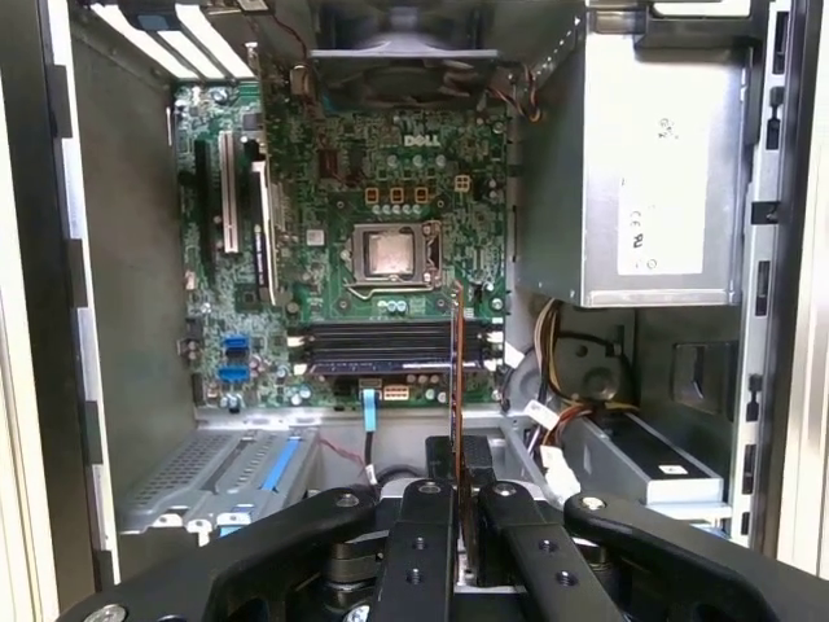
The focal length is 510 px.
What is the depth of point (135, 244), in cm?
32.4
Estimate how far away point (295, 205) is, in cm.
37.4
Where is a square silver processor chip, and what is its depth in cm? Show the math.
Position in the image: (390, 249)
Opposite edges: (367, 253), (413, 253)
Apparent size = 413 - 367 = 46 px
Actual size ~ 3.5 cm
Depth = focal length * actual size / apparent size = 510 * 3.5 / 46 = 38.8 cm
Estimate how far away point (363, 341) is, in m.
0.39
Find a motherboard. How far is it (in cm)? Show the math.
Position in the image: (334, 226)
Opposite edges: (183, 240), (506, 234)
Apparent size = sqrt((506 - 183)**2 + (240 - 234)**2) = 323 px
Actual size ~ 24.4 cm
Depth = focal length * actual size / apparent size = 510 * 24.4 / 323 = 38.5 cm
